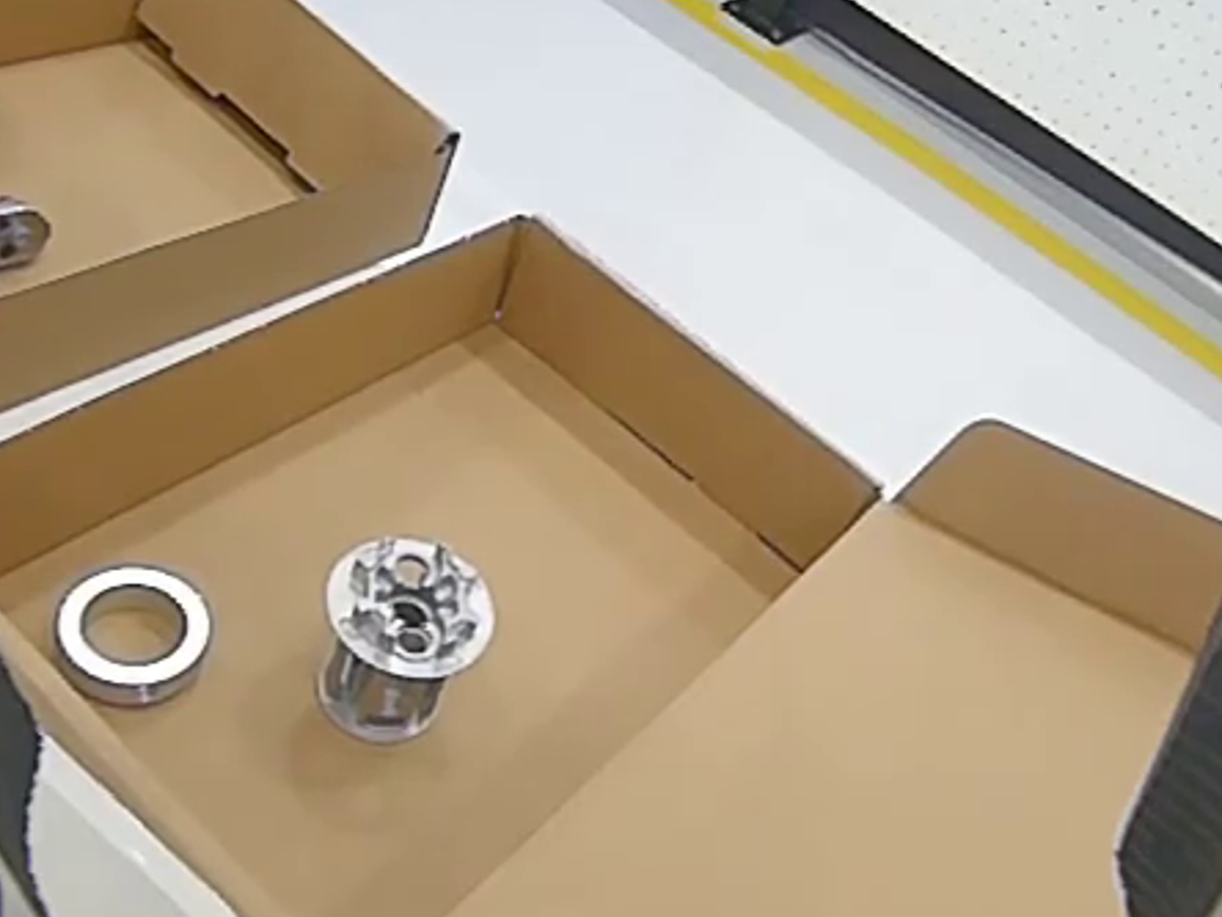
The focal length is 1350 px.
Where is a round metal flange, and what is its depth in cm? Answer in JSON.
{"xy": [72, 615], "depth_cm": 42.7}
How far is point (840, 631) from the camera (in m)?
0.463
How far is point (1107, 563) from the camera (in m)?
0.510
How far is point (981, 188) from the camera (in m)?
1.024
